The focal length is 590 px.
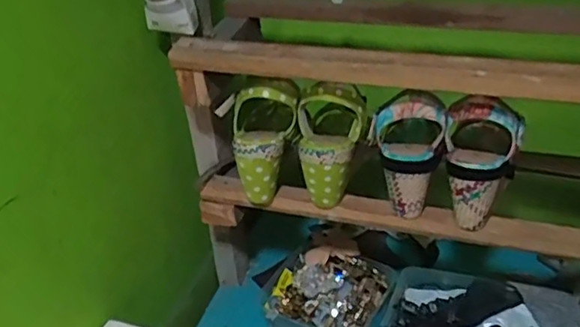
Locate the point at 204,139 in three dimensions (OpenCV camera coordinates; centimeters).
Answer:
(-12.0, -3.4, 83.0)

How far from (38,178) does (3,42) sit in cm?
13.8

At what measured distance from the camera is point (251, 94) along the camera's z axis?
71.1 cm

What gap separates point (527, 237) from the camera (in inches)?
26.21

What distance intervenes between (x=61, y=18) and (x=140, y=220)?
29.1cm

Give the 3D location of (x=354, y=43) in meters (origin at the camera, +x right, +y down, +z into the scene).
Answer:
(0.107, -0.199, 0.985)

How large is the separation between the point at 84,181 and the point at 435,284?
0.52 metres

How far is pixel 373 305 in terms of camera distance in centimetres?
84.1

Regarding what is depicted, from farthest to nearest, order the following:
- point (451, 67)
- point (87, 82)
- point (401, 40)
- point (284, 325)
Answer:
1. point (401, 40)
2. point (284, 325)
3. point (87, 82)
4. point (451, 67)

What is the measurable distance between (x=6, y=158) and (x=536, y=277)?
0.79 m

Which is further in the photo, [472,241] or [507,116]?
[472,241]

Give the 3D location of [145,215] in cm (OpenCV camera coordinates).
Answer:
(-19.6, 7.1, 80.9)

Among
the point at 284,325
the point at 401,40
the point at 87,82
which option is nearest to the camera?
the point at 87,82

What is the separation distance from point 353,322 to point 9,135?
1.659 ft

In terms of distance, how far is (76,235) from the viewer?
67.3cm

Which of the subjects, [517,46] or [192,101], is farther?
[517,46]

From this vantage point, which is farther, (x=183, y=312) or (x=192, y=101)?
(x=183, y=312)

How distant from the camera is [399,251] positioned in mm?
1021

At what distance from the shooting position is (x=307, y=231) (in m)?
1.03

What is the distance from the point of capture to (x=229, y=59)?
0.66 m

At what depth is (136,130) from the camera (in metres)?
0.75

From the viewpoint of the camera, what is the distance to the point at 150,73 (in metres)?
0.76

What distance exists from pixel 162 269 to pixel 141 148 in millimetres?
197
